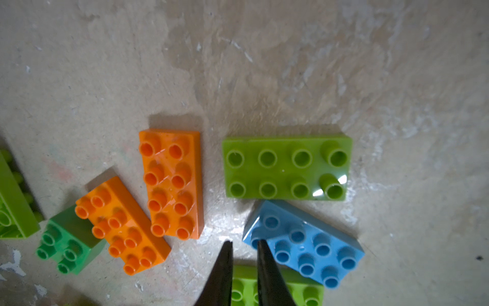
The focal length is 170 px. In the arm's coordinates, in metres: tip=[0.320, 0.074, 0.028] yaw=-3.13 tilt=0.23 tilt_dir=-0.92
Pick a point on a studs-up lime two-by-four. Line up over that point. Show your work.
Studs-up lime two-by-four: at (287, 168)
Where the gripper would land: (246, 237)
Error right in the image ≈ 0.021 m
Error up in the image ≈ 0.044 m
Image right, in the arm's axes = (cos(yaw), sin(yaw)) = (cos(-3.13), sin(-3.13)) = (-1.000, -0.012)
Image up, in the arm's axes = (-sin(yaw), cos(yaw)) = (0.012, -1.000)
Move = error right × image right + error up × image up = 0.021 × (-1.000, -0.012) + 0.044 × (0.012, -1.000) = (-0.020, -0.044) m
New position = tip + move = (0.320, 0.074) + (-0.020, -0.044) = (0.300, 0.030) m
Distance to move = √((-0.020)² + (-0.044)²) = 0.048 m
Lined up before moving (within 0.02 m)? 0.048 ≥ 0.02, so no
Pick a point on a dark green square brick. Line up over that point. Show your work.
Dark green square brick: at (68, 243)
Where the gripper would land: (246, 237)
Error right in the image ≈ -0.119 m
Error up in the image ≈ -0.012 m
Image right, in the arm's axes = (cos(yaw), sin(yaw)) = (cos(-3.13), sin(-3.13)) = (-1.000, -0.012)
Image up, in the arm's axes = (-sin(yaw), cos(yaw)) = (0.012, -1.000)
Move = error right × image right + error up × image up = -0.119 × (-1.000, -0.012) + (-0.012) × (0.012, -1.000) = (0.119, 0.013) m
New position = tip + move = (0.320, 0.074) + (0.119, 0.013) = (0.439, 0.087) m
Distance to move = √(0.119² + 0.013²) = 0.120 m
Lined up before moving (within 0.02 m)? 0.120 ≥ 0.02, so no
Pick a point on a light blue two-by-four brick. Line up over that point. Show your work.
Light blue two-by-four brick: at (304, 246)
Where the gripper would land: (246, 237)
Error right in the image ≈ 0.034 m
Error up in the image ≈ -0.002 m
Image right, in the arm's axes = (cos(yaw), sin(yaw)) = (cos(-3.13), sin(-3.13)) = (-1.000, -0.012)
Image up, in the arm's axes = (-sin(yaw), cos(yaw)) = (0.012, -1.000)
Move = error right × image right + error up × image up = 0.034 × (-1.000, -0.012) + (-0.002) × (0.012, -1.000) = (-0.034, 0.002) m
New position = tip + move = (0.320, 0.074) + (-0.034, 0.002) = (0.286, 0.076) m
Distance to move = √((-0.034)² + 0.002²) = 0.034 m
Lined up before moving (within 0.02 m)? 0.034 ≥ 0.02, so no
